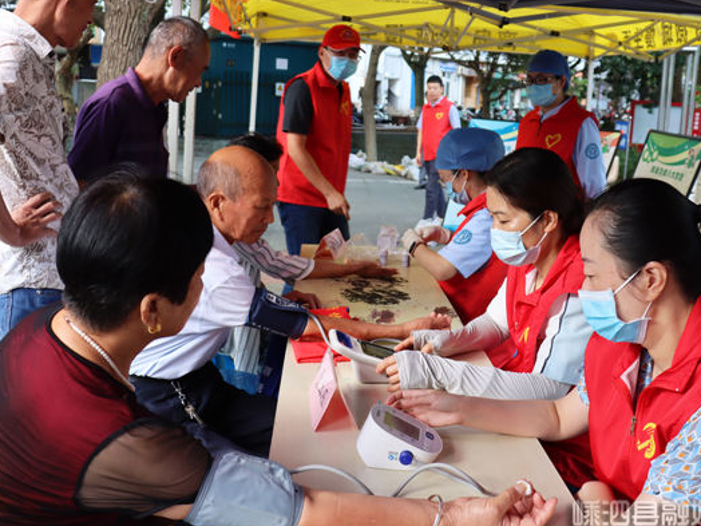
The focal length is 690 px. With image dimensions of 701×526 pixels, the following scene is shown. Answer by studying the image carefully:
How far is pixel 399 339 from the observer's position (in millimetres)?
2292

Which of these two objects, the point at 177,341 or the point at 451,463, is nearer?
the point at 451,463

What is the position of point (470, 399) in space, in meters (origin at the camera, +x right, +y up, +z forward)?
(0.29, -0.33, 1.67)

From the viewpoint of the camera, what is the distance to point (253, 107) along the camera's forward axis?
805 cm

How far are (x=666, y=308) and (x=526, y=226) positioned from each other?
0.85 m

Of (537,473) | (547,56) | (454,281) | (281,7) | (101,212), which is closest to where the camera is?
(101,212)

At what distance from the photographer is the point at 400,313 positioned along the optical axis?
2586 millimetres

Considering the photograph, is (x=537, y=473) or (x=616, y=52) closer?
(x=537, y=473)

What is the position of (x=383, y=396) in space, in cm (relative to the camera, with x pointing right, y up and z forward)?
(9, -35, 183)

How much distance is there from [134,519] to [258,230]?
1.17 m

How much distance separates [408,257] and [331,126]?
116 cm

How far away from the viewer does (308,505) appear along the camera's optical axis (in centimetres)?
121

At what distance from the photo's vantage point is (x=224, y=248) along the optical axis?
2.12 meters

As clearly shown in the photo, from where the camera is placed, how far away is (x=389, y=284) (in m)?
3.03

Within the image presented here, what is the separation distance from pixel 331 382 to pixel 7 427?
0.72 m

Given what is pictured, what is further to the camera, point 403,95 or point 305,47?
point 403,95

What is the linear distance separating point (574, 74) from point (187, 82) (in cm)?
1388

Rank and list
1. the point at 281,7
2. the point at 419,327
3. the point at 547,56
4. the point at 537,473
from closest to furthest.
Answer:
the point at 537,473 → the point at 419,327 → the point at 547,56 → the point at 281,7

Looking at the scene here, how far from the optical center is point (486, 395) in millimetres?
1851

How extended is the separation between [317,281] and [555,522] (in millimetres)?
1847

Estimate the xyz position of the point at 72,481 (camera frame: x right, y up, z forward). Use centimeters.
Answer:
(-42, -33, 107)

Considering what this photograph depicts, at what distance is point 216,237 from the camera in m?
2.10

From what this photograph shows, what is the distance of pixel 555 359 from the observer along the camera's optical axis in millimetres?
1933
